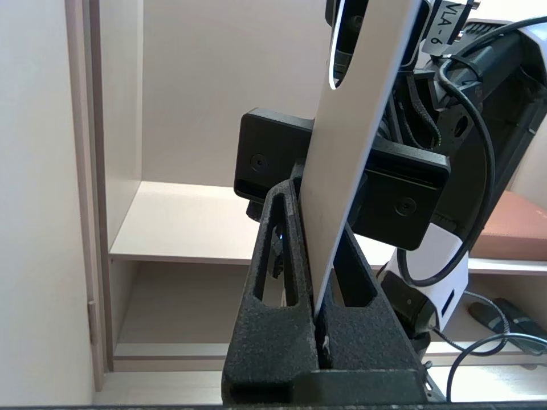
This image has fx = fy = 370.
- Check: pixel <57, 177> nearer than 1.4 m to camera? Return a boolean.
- true
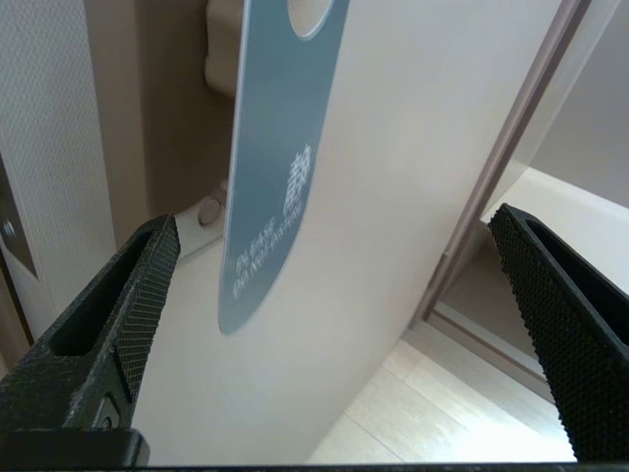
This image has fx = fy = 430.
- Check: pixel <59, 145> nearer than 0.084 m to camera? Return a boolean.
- false
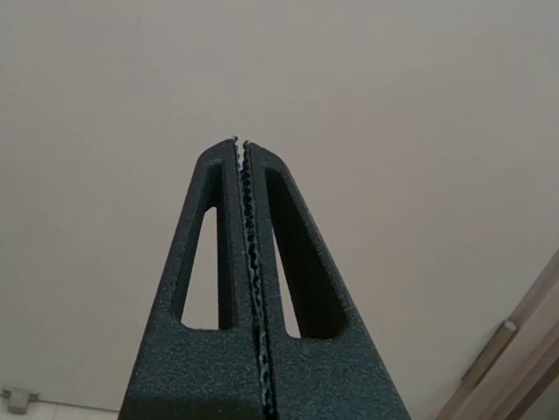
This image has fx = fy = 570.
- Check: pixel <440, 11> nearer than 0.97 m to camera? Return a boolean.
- true
